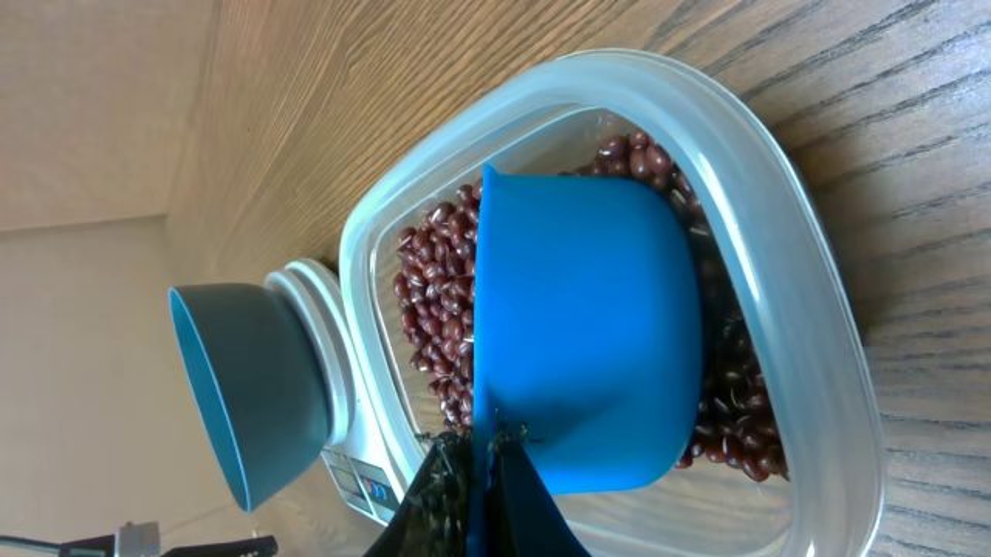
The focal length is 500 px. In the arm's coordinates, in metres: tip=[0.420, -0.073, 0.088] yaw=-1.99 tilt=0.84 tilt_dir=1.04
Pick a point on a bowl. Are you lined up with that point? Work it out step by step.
Bowl: pixel (250, 358)
Going straight down, the gripper lands at: (537, 431)
Error right in the image ≈ -0.242 m
Error up in the image ≈ -0.086 m (measured in the arm's xy plane; from this camera angle, the point appears above the landing spot)
Image right, in the arm's axes = (cos(yaw), sin(yaw)) = (cos(-1.99), sin(-1.99)) = (-0.407, -0.913)
Image up, in the arm's axes = (-sin(yaw), cos(yaw)) = (0.913, -0.407)
Move = error right * image right + error up * image up = -0.242 * (-0.407, -0.913) + (-0.086) * (0.913, -0.407) = (0.020, 0.256) m
New position = tip + move = (0.420, -0.073) + (0.020, 0.256) = (0.440, 0.183) m
Length of the move = sqrt(0.020^2 + 0.256^2) = 0.257 m
Lined up (within 0.02 m)? 0.257 >= 0.02, so no
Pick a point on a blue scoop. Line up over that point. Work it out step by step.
Blue scoop: pixel (586, 291)
Going straight down, the gripper lands at: (537, 431)
Error right in the image ≈ -0.002 m
Error up in the image ≈ 0.026 m
Image right, in the arm's axes = (cos(yaw), sin(yaw)) = (cos(-1.99), sin(-1.99)) = (-0.407, -0.913)
Image up, in the arm's axes = (-sin(yaw), cos(yaw)) = (0.913, -0.407)
Move = error right * image right + error up * image up = -0.002 * (-0.407, -0.913) + 0.026 * (0.913, -0.407) = (0.025, -0.009) m
New position = tip + move = (0.420, -0.073) + (0.025, -0.009) = (0.445, -0.082) m
Length of the move = sqrt(0.025^2 + (-0.009)^2) = 0.027 m
Lined up before moving (within 0.02 m)? 0.027 >= 0.02, so no
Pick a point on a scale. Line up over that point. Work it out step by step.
Scale: pixel (363, 469)
Going straight down, the gripper lands at: (537, 431)
Error right in the image ≈ -0.241 m
Error up in the image ≈ -0.206 m
Image right, in the arm's axes = (cos(yaw), sin(yaw)) = (cos(-1.99), sin(-1.99)) = (-0.407, -0.913)
Image up, in the arm's axes = (-sin(yaw), cos(yaw)) = (0.913, -0.407)
Move = error right * image right + error up * image up = -0.241 * (-0.407, -0.913) + (-0.206) * (0.913, -0.407) = (-0.090, 0.304) m
New position = tip + move = (0.420, -0.073) + (-0.090, 0.304) = (0.330, 0.231) m
Length of the move = sqrt((-0.090)^2 + 0.304^2) = 0.317 m
Lined up before moving (within 0.02 m)? 0.317 >= 0.02, so no
